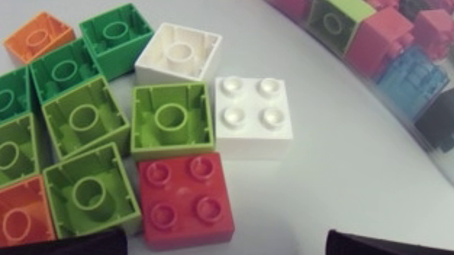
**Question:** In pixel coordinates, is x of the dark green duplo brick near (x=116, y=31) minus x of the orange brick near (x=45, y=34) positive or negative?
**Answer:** positive

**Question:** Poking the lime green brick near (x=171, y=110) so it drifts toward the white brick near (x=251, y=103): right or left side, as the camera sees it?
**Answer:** left

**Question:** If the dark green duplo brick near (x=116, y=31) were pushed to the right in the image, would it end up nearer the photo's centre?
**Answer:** yes

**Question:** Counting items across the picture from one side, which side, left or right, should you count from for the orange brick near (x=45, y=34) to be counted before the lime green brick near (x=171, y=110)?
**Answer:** left

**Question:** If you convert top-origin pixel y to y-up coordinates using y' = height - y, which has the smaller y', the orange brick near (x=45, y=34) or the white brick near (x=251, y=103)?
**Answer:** the white brick

